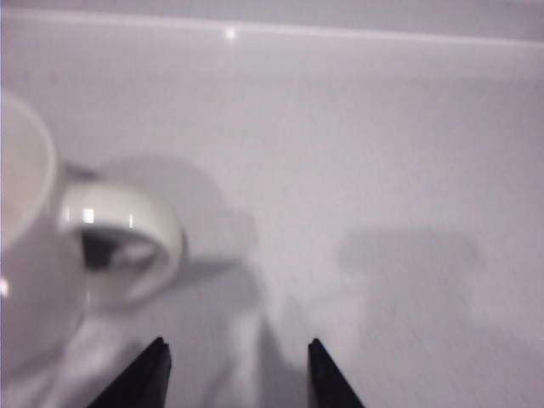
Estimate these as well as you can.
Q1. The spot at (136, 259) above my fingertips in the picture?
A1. Yep.

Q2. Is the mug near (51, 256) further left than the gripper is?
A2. Yep

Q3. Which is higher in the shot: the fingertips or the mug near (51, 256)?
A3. The mug near (51, 256) is higher in the shot.

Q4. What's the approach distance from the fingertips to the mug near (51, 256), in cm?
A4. The remaining forward travel before the fingers are even with the mug near (51, 256) is 2.7 cm.

